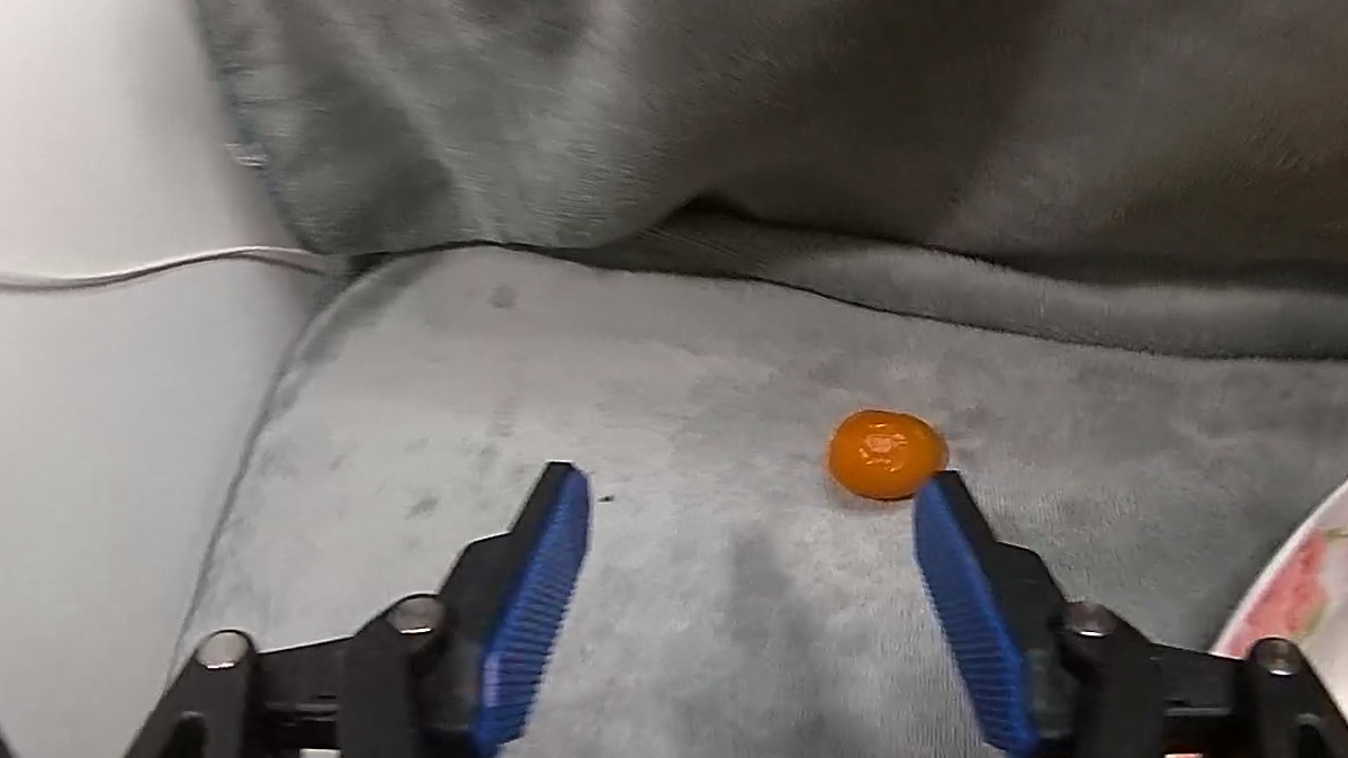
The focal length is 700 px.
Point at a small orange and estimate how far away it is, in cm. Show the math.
Location: (881, 456)
Edge pixels: (830, 445), (945, 466)
Span in pixels = √((945 − 830)² + (466 − 445)²) = 117 px
Actual span ≈ 2.9 cm
Distance from the camera = focal length × actual span ÷ span in pixels = 700 × 2.9 ÷ 117 = 17.4 cm
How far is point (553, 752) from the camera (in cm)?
16.8
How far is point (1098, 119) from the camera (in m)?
0.131
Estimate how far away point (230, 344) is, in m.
0.293
